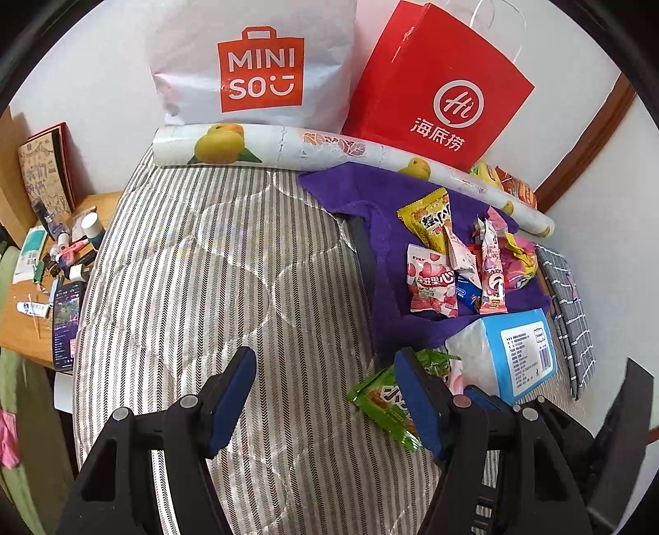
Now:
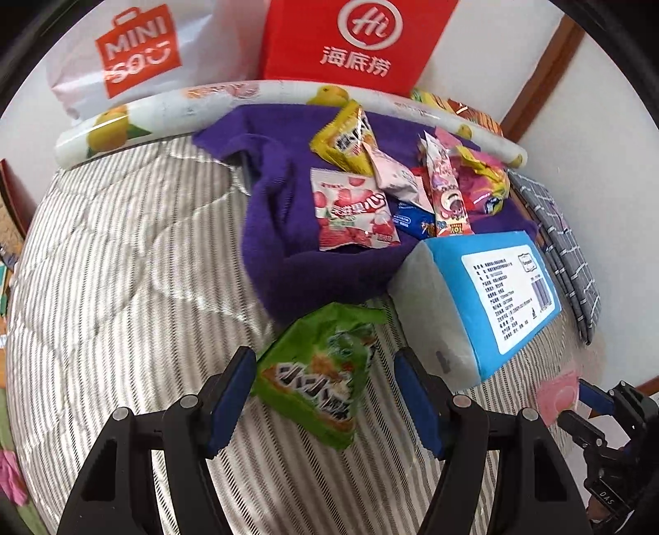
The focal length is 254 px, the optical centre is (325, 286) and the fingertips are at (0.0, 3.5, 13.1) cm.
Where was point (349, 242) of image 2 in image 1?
[429, 307]
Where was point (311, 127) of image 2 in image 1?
[401, 197]
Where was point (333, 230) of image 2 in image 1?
[420, 297]
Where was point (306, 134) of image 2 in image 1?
[396, 202]
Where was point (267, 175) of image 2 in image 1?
[375, 240]
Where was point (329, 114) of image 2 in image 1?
[415, 187]
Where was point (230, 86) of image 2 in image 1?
[342, 141]
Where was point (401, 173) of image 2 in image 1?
[467, 257]
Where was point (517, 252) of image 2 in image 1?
[534, 327]
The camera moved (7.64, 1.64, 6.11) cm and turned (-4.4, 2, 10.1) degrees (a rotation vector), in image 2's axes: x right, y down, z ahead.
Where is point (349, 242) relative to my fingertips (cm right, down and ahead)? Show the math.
Match in image 1: (429, 307)
Lens distortion: too large to triangulate
Depth ≈ 17.4 cm
Right of the camera = (x - centre x) * depth / focal length = (349 - 325) * 17.4 / 254 = 1.6 cm
Down from the camera = (y - centre y) * depth / focal length = (242 - 286) * 17.4 / 254 = -3.0 cm
From the fingertips = (right, down, depth) - fingertips = (1.6, -3.0, 17.4) - (0.0, 3.5, 13.1) = (1.6, -6.5, 4.3) cm
Between the fingers? no
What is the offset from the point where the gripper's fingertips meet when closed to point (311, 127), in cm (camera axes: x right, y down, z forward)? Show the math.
Match in image 1: (401, 197)
Lens distortion: too large to triangulate
Depth ≈ 23.9 cm
Right of the camera ≈ -1.5 cm
Down from the camera ≈ -17.5 cm
From the fingertips = (right, down, depth) - fingertips = (-1.5, -17.5, 23.9) - (0.0, 3.5, 13.1) = (-1.5, -21.0, 10.8) cm
Between the fingers? no
